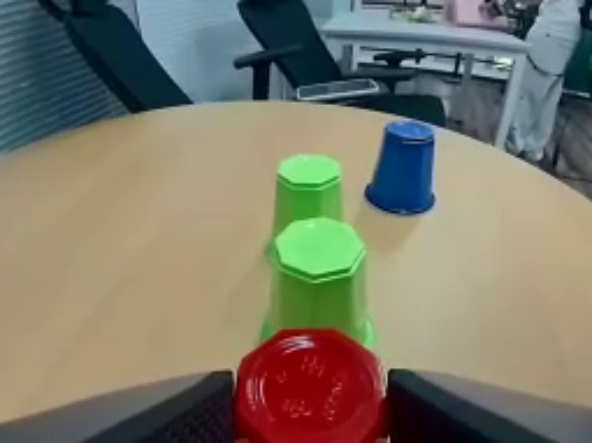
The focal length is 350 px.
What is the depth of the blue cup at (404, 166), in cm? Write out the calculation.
True size ≈ 5.7 cm
Edge pixels: (374, 166), (432, 166)
Apparent size = 432 − 374 = 58 px
Depth = focal length × true size ÷ apparent size = 350 × 5.7 ÷ 58 = 34.4 cm
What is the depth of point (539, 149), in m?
2.020
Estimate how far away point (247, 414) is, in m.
0.084
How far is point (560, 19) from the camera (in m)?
1.550
